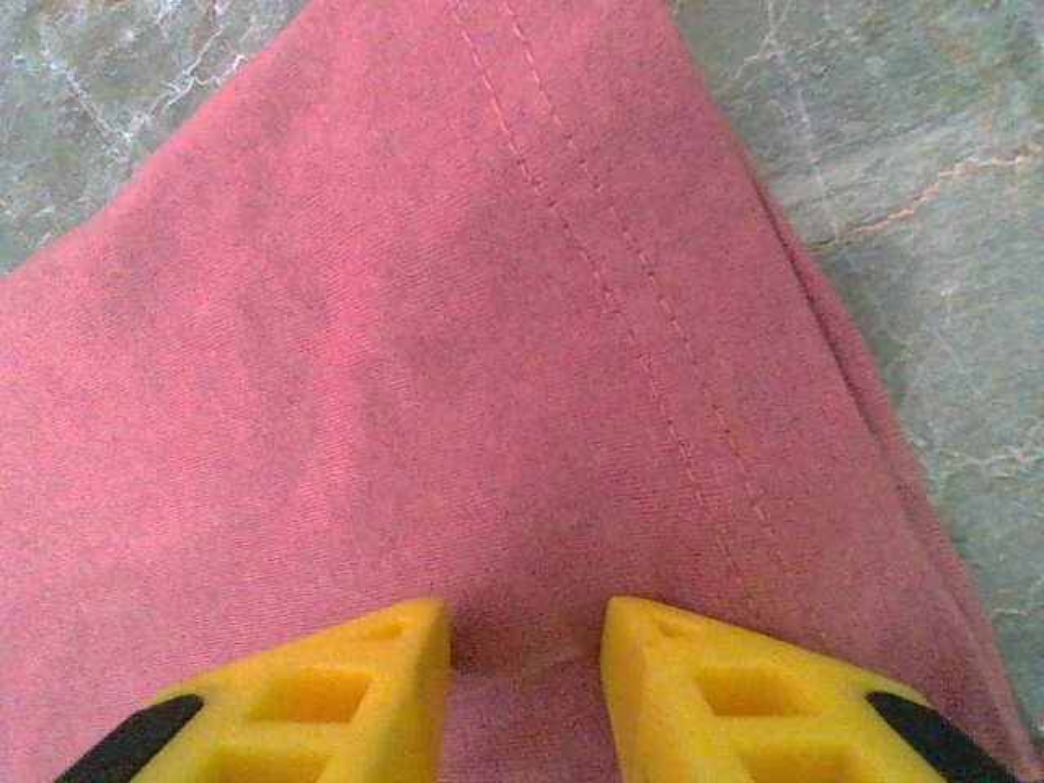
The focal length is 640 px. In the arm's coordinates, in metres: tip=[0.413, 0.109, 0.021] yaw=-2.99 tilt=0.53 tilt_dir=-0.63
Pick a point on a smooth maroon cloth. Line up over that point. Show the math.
Smooth maroon cloth: at (459, 317)
Where the gripper would land: (535, 621)
Offset right in the picture ≈ -0.011 m
Offset up in the picture ≈ 0.045 m
Picture right, in the arm's axes = (cos(yaw), sin(yaw)) = (cos(-2.99), sin(-2.99)) = (-0.989, -0.151)
Picture up, in the arm's axes = (-sin(yaw), cos(yaw)) = (0.151, -0.989)
Move = offset right × picture right + offset up × picture up = -0.011 × (-0.989, -0.151) + 0.045 × (0.151, -0.989) = (0.018, -0.043) m
New position = tip + move = (0.413, 0.109) + (0.018, -0.043) = (0.431, 0.066) m
Distance to move = √(0.018² + (-0.043)²) = 0.047 m
Lined up to begin with (within 0.02 m)? 0.047 ≥ 0.02, so no
